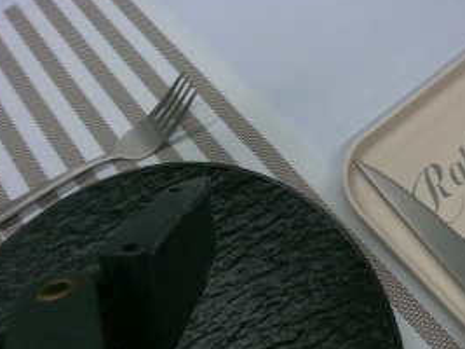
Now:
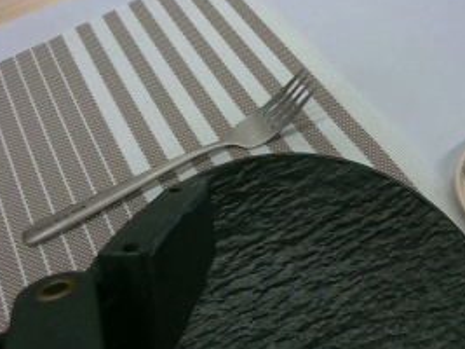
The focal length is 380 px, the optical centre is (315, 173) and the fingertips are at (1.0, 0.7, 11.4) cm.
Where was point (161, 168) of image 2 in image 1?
[41, 189]
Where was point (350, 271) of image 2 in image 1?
[237, 280]
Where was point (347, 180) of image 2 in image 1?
[229, 186]
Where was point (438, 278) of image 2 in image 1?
[322, 279]
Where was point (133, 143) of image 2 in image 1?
[9, 165]
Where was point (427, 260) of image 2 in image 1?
[311, 262]
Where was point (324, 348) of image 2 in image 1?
out of view
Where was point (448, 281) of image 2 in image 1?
[332, 281]
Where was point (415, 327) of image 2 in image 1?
[301, 331]
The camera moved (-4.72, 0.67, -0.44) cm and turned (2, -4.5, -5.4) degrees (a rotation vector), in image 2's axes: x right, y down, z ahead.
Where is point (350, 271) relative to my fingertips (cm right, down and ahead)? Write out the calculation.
Match in image 1: (237, 280)
Lens distortion: small
Without the rotation = (237, 280) rotated by (-2, 4.5, 5.4) degrees = (257, 286)
Shift in x = 257 - 350 = -93 px
Pixels from centre = 257 - 315 = -58 px
Depth = (focal length * move right - pixels from centre * move ahead) / shift = (380 * (-4.72) - (-58) * (-0.44)) / (-93) = (-1793.6 - 25.52) / (-93) = -1819.12 / (-93) = 19.6 cm
Right of the camera = (x - centre x) * depth / focal length = (350 - 315) * 19.6 / 380 = 1.8 cm
Down from the camera = (y - centre y) * depth / focal length = (271 - 173) * 19.6 / 380 = 5.1 cm
Offset = (right, down, depth) - fingertips = (1.8, 5.1, 19.6) - (1.0, 0.7, 11.4) = (0.8, 4.4, 8.2) cm
Would closing now pinch that exact spot? no
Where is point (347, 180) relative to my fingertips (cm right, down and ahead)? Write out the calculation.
Match in image 1: (229, 186)
Lens distortion: small
Without the rotation = (229, 186) rotated by (-2, 4.5, 5.4) degrees = (258, 192)
Shift in x = 258 - 347 = -89 px
Pixels from centre = 258 - 315 = -57 px
Depth = (focal length * move right - pixels from centre * move ahead) / shift = (380 * (-4.72) - (-57) * (-0.44)) / (-89) = (-1793.6 - 25.08) / (-89) = -1818.68 / (-89) = 20.4 cm
Right of the camera = (x - centre x) * depth / focal length = (347 - 315) * 20.4 / 380 = 1.7 cm
Down from the camera = (y - centre y) * depth / focal length = (180 - 173) * 20.4 / 380 = 0.4 cm
Offset = (right, down, depth) - fingertips = (1.7, 0.4, 20.4) - (1.0, 0.7, 11.4) = (0.7, -0.3, 9.0) cm
Would closing now pinch that exact spot? no
